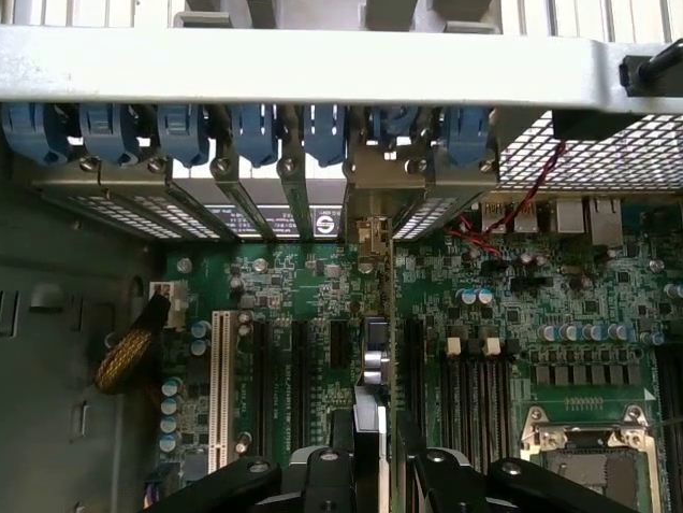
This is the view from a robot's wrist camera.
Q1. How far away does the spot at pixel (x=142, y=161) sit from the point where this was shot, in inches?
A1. Roughly 4.8 in

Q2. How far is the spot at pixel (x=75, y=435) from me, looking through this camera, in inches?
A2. Roughly 6.1 in

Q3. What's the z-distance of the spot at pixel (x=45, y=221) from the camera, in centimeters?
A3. Roughly 13.9 cm

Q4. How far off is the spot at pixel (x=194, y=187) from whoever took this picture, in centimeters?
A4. Roughly 13.4 cm

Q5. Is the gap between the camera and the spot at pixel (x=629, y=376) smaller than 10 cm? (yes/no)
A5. No

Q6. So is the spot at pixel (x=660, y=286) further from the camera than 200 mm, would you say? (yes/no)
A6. Yes

